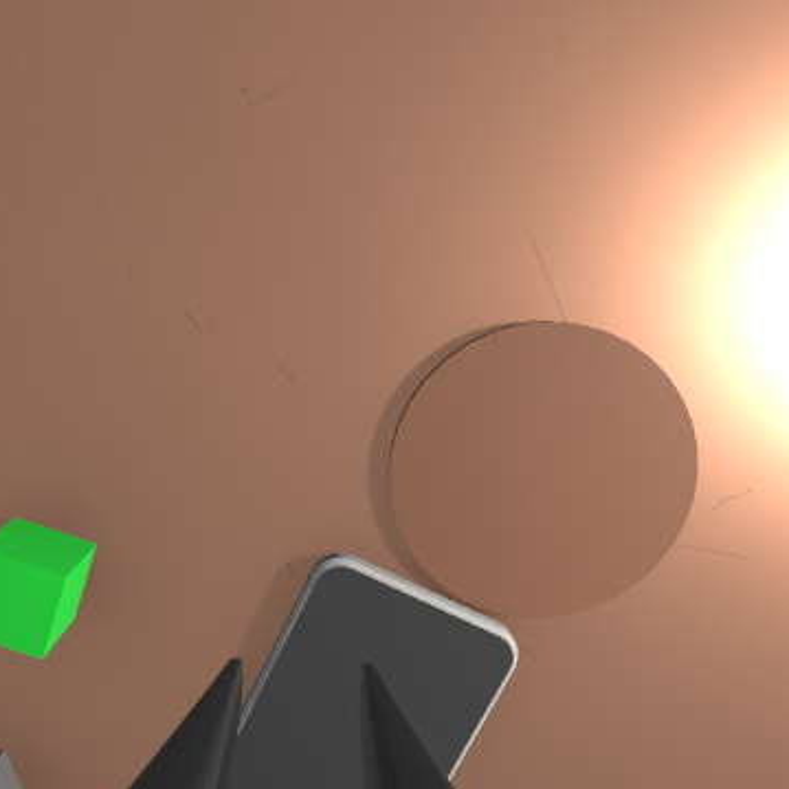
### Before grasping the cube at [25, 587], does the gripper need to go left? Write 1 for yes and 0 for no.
1

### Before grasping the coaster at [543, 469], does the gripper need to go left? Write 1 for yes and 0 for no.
0

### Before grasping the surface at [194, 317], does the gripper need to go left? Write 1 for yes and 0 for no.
1

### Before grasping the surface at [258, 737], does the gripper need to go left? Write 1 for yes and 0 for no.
1

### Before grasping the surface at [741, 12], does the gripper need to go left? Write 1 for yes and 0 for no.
0

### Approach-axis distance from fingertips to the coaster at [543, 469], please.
9.9 centimetres

